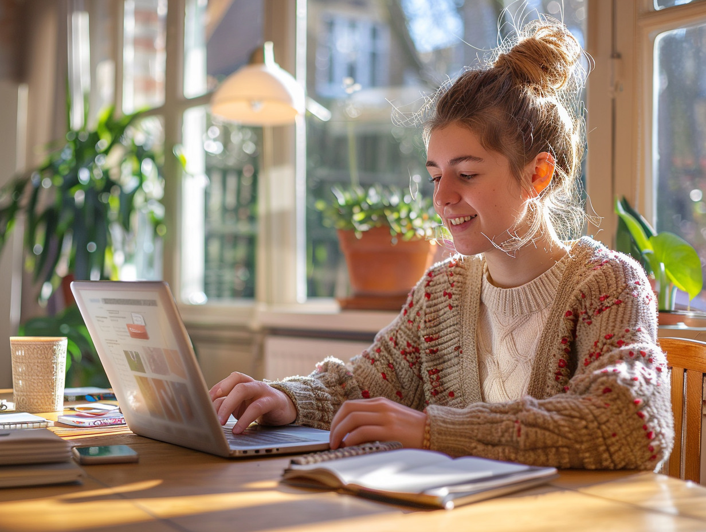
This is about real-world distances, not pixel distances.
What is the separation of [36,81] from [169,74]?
4.33 ft

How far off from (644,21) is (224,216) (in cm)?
199

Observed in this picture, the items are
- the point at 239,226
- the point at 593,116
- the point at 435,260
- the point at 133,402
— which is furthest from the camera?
the point at 239,226

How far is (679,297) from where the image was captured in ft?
5.75

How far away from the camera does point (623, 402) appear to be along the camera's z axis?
2.88 ft

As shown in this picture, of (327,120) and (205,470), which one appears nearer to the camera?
(205,470)

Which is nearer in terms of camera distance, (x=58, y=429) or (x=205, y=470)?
(x=205, y=470)

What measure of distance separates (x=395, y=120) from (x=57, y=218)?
5.28 feet

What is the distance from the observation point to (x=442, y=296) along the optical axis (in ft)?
4.59

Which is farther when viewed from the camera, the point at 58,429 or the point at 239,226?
the point at 239,226

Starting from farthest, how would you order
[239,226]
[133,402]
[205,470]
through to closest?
[239,226], [133,402], [205,470]

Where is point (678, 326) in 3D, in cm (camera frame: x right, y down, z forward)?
(70, 13, 160)

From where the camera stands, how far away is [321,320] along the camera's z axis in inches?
98.1

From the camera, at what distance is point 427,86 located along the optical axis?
2.53 metres

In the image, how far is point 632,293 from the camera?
42.4 inches

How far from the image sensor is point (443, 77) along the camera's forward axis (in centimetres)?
247

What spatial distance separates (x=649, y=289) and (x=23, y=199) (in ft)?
10.8

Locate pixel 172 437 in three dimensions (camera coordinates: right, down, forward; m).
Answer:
(-0.24, 0.23, 1.00)

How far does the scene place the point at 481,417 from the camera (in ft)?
2.93

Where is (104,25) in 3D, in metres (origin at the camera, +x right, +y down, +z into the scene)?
(-1.40, -1.35, 4.16)

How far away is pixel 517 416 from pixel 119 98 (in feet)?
11.5

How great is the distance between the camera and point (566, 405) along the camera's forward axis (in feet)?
2.88

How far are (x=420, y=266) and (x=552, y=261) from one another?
1.04m
